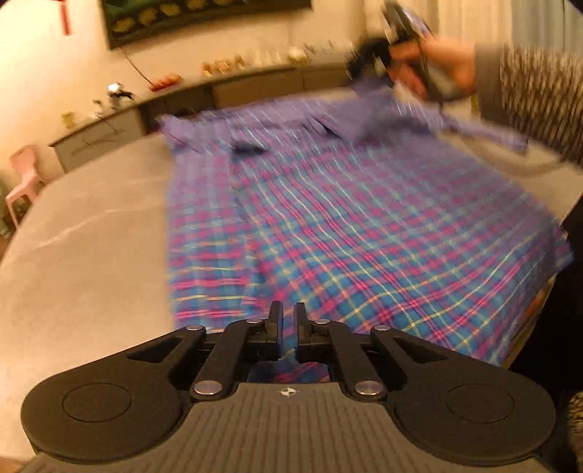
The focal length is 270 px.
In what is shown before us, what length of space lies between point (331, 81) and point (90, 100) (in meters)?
1.75

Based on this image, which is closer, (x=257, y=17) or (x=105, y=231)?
(x=105, y=231)

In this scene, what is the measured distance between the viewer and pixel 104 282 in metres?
0.20

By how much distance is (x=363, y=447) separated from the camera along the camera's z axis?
44 mm

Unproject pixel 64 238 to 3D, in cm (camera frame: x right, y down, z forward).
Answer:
(-28.5, -1.0, 25.4)

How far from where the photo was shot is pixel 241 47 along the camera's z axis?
1576 millimetres

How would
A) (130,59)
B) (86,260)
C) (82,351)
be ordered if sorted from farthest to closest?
(130,59) > (86,260) > (82,351)

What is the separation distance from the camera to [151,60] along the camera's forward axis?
1385 mm

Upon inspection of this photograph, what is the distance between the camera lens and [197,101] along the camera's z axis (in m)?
1.59

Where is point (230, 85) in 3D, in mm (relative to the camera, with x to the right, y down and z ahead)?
(-375, -986, 1442)

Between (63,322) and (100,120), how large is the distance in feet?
5.49

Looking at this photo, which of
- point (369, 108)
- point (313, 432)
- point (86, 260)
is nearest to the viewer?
point (313, 432)

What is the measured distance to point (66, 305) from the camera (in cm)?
17.8

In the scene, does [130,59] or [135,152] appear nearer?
[135,152]

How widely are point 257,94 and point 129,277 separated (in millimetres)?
1664

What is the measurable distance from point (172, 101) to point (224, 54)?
523 millimetres

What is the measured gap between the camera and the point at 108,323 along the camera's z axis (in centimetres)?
16.6

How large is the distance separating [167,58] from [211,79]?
0.46 meters

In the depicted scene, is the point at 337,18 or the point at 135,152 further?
the point at 337,18

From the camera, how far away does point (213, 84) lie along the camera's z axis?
144.1cm

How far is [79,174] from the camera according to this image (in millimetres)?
428

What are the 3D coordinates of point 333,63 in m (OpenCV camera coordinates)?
(0.290, -1.273, 1.576)

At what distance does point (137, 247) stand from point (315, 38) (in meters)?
2.22
